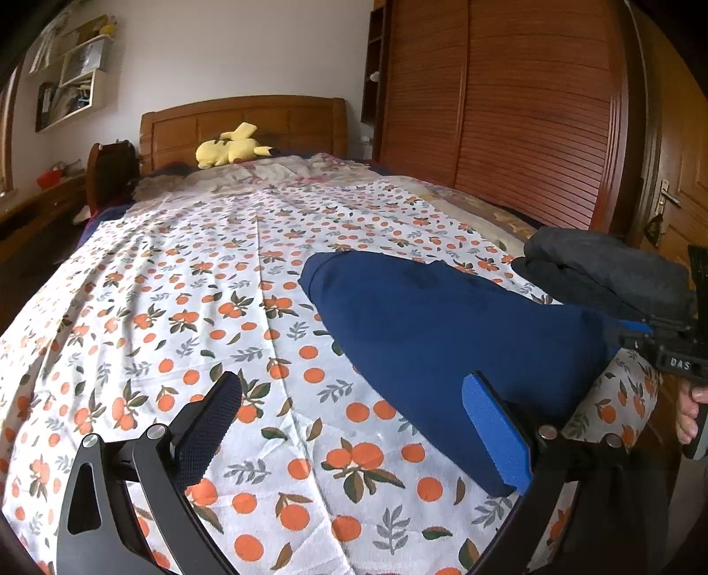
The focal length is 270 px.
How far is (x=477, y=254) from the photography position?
22.00 inches

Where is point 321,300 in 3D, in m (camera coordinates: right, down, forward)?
(-0.036, 0.003, 0.316)

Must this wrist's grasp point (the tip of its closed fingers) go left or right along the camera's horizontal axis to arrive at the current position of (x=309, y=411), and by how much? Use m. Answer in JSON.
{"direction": "left", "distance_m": 0.039}

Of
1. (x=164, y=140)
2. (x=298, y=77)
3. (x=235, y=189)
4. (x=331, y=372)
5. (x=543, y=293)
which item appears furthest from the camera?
(x=298, y=77)

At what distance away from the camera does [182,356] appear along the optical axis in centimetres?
27.1

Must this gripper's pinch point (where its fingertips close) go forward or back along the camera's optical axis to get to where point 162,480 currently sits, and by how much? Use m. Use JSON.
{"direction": "back", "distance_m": 0.087}

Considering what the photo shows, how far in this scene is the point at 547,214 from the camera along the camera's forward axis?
733 mm

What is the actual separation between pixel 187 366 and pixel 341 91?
221.0 cm

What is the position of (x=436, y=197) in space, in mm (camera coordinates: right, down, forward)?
(275, -326, 816)

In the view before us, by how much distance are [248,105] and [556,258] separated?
6.432 ft

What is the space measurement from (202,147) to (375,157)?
3.754ft

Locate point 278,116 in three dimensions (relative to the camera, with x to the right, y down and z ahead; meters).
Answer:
(-0.512, -1.273, 1.548)

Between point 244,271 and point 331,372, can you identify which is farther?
point 244,271

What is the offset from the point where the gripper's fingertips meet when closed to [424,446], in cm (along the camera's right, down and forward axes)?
(6.0, 8.9, 6.7)

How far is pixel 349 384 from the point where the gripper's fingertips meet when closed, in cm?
13.7

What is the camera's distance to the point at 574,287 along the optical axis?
1.156 feet

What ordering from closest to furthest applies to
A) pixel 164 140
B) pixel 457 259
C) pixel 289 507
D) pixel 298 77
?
1. pixel 289 507
2. pixel 457 259
3. pixel 164 140
4. pixel 298 77

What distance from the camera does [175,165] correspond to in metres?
1.313

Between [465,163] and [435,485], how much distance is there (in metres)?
1.208

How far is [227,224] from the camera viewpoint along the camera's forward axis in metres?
0.658

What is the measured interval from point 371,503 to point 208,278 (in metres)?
0.421

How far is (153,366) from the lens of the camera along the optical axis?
250 millimetres

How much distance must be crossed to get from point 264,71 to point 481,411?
2.209 m

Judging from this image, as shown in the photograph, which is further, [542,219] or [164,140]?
[164,140]

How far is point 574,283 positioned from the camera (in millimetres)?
352

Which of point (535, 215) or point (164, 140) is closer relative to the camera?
point (535, 215)

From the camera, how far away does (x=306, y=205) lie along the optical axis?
833mm
